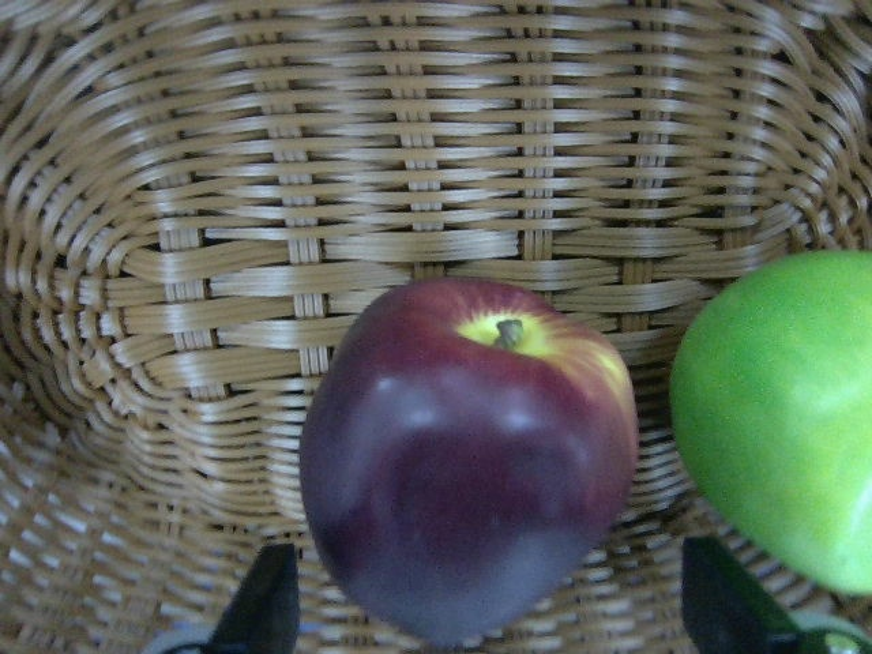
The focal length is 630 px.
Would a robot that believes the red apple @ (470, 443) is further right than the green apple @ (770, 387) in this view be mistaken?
Yes.

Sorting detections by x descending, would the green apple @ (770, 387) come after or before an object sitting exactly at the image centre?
Before.

